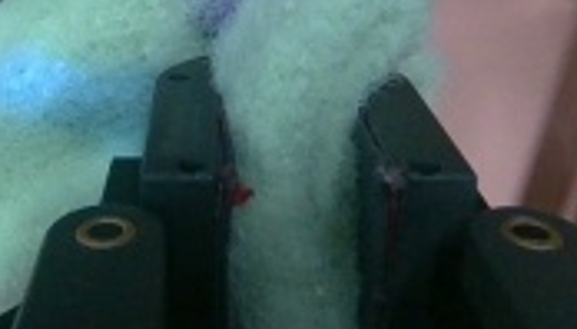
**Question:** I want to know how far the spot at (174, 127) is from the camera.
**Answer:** 8.0cm

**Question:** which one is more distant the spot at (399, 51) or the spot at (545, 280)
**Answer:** The spot at (399, 51)

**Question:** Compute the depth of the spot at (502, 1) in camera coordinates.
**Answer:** 16.5cm

